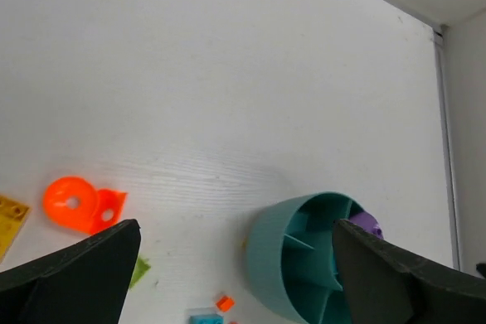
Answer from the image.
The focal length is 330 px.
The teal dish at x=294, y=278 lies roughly 9 inches from the fingertips.
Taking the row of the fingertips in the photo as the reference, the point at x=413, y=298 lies below it.
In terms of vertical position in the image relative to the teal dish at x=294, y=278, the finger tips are further up.
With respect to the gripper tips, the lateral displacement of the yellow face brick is 8 inches left.
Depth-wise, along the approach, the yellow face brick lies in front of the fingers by 3 inches.
